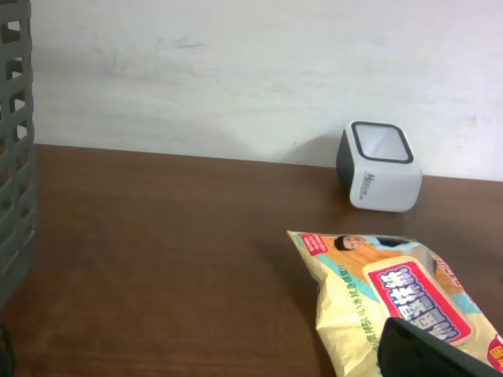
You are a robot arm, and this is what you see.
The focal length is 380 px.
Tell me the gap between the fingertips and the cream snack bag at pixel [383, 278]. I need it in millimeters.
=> Approx. 267 mm.
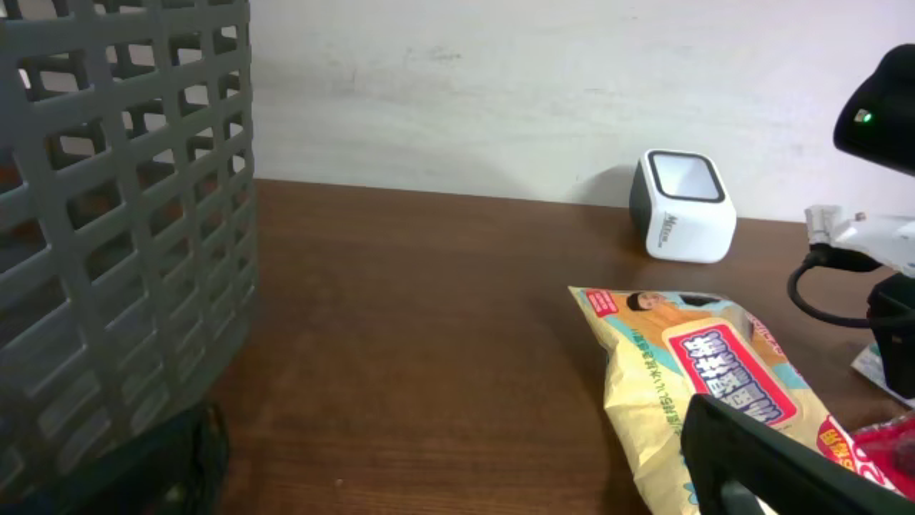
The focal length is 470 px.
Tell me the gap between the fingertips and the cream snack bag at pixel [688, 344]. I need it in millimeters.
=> Approx. 267 mm.
